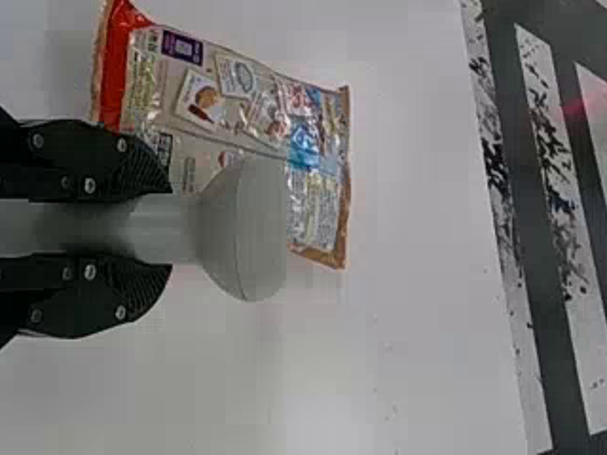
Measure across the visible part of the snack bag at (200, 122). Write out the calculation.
Real span ≈ 20.9 cm
Opposite edges: (93, 79), (350, 182)
Span in pixels = √((350 − 93)² + (182 − 79)²) = 277 px
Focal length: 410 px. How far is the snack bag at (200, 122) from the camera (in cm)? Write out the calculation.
Distance from the camera = focal length × real span ÷ span in pixels = 410 × 20.9 ÷ 277 = 30.9 cm
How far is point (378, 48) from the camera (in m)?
0.49
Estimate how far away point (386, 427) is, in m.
0.37
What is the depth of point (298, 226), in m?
0.31
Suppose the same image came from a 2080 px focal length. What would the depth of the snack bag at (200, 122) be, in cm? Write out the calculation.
Distance from the camera = focal length × real span ÷ span in pixels = 2080 × 20.9 ÷ 277 = 156.9 cm
